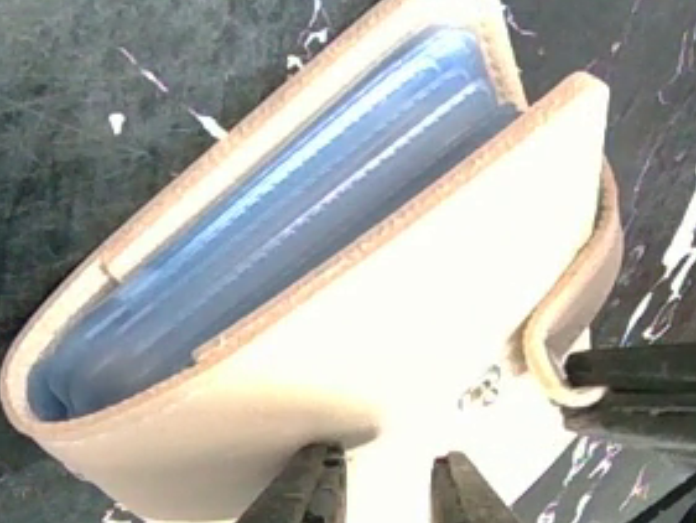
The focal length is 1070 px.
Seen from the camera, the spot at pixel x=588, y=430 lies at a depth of 162 millimeters.
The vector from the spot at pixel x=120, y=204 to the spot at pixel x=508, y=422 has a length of 79 millimeters.
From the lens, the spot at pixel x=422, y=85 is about 128 millimeters away.
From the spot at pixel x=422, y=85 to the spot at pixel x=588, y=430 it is 64 millimeters.
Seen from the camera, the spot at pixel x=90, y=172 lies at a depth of 113 millimeters.
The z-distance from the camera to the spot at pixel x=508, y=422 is 170 millimeters.
